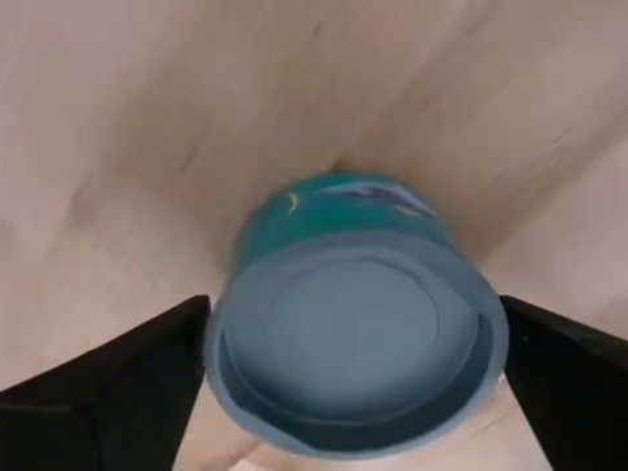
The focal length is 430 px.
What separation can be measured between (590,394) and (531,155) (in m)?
0.053

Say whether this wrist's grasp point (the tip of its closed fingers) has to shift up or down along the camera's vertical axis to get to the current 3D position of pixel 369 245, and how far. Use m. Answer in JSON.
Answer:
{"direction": "up", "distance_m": 0.017}

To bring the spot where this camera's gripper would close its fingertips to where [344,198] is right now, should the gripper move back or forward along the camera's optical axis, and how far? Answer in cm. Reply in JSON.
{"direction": "back", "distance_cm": 2.0}

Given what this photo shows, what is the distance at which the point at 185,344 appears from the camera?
0.285 feet

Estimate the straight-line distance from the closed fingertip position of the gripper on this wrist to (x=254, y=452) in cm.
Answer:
8.0

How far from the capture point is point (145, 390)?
7.2cm

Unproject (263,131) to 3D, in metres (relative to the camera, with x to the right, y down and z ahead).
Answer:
(-0.011, -0.023, 0.096)

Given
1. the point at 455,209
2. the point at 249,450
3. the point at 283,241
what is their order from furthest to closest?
the point at 249,450 → the point at 455,209 → the point at 283,241

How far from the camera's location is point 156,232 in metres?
0.108

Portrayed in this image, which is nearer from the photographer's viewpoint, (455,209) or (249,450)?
(455,209)

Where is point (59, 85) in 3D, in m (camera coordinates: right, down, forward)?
(-0.055, -0.032, 0.091)

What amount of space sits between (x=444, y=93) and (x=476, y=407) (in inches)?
2.83

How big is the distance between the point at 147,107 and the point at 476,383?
0.096m

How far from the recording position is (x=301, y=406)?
101mm

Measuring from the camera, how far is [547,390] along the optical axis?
0.084 meters

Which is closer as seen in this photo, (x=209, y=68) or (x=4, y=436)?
(x=4, y=436)

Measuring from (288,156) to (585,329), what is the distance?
7.2 centimetres

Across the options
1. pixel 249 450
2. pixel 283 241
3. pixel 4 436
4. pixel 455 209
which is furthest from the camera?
pixel 249 450

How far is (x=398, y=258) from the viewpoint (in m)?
0.083

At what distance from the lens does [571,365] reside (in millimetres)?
78

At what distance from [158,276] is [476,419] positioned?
0.381 feet

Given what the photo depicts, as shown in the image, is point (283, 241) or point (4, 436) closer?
point (4, 436)

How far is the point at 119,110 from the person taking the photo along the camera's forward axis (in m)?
0.093

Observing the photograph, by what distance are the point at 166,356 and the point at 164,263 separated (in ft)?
0.126

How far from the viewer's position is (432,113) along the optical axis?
0.309 feet

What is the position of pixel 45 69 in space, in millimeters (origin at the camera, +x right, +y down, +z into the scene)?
(-57, -35, 89)

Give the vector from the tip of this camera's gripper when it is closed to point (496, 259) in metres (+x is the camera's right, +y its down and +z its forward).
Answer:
(0.037, -0.013, 0.004)
